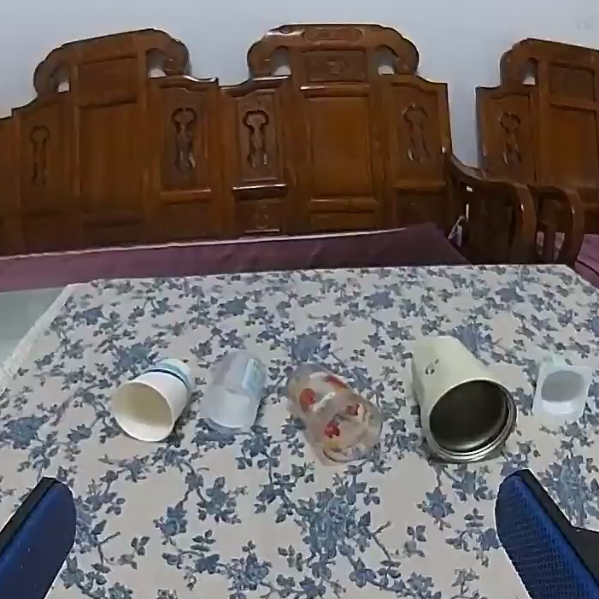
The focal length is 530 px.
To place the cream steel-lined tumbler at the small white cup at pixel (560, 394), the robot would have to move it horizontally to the right in the image.
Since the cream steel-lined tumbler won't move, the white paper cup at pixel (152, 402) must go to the right in the image to meet it.
